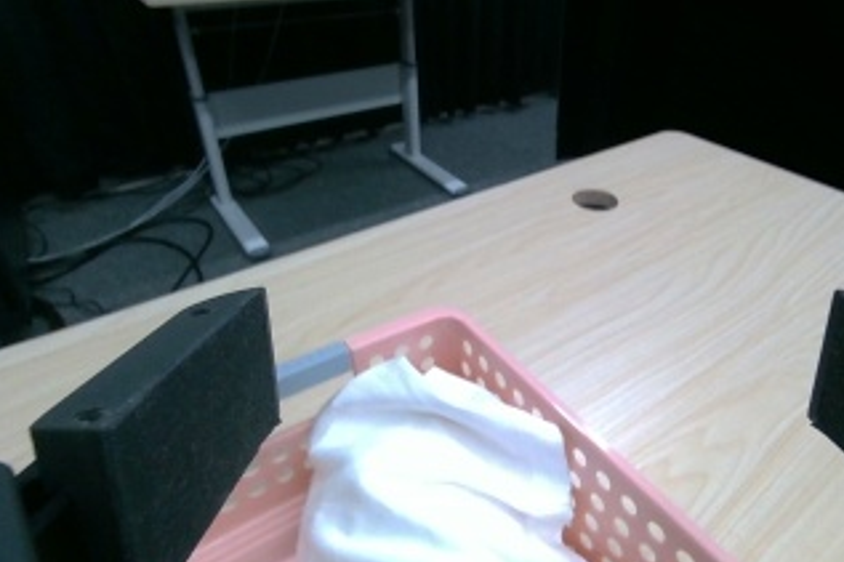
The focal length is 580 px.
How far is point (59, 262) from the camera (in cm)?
175.5
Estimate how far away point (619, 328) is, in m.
0.449
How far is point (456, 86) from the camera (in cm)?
271.6
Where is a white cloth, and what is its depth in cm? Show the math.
Position in the image: (440, 491)
Edges: (315, 475), (568, 475)
Apparent span = 568 - 315 = 253 px
Actual span ≈ 12.0 cm
Distance = focal length · actual span / apparent span = 580 · 12.0 / 253 = 27.5 cm
